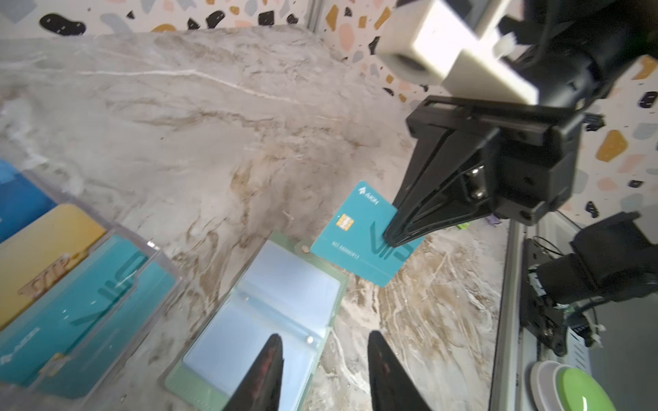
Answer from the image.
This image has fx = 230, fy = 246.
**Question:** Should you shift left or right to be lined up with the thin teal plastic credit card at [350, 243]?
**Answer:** right

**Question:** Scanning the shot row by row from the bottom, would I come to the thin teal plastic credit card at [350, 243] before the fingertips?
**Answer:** no

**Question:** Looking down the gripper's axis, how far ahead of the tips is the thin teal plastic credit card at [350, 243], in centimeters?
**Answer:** 7.1 cm

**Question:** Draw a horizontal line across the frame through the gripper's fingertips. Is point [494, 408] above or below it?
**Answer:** below

